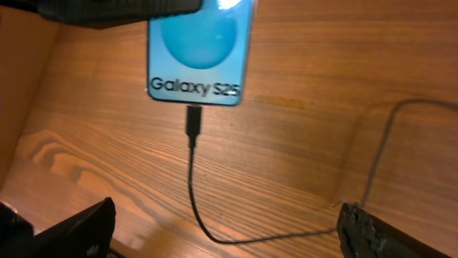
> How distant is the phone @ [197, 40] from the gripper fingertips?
Looks like 11.6 cm.
